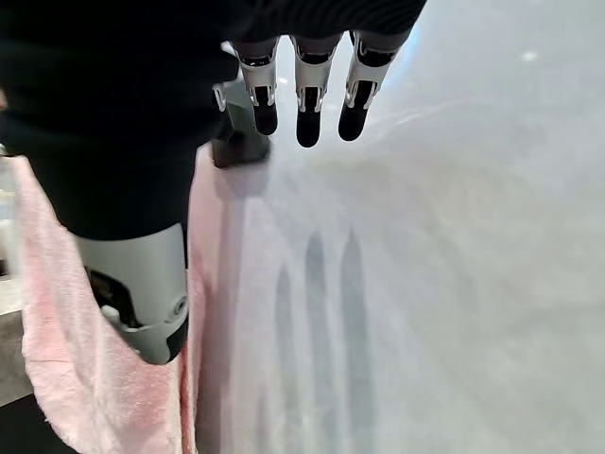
[request] How far does the camera sit from the spot at (582, 317)? No need to be exact.
[reply] 0.16 m.
[request] How far does the camera sit from the spot at (462, 214)? No need to be exact.
[reply] 0.20 m.
[request] How far does the camera sit from the spot at (172, 253)? No need to be exact.
[reply] 0.07 m.
[request] How far does the camera sit from the spot at (425, 200)? No need to be exact.
[reply] 0.22 m.
[request] How far does the camera sit from the spot at (335, 340)? No need to be exact.
[reply] 0.25 m.
[request] How far does the camera sit from the spot at (430, 437)? No need to be exact.
[reply] 0.21 m.
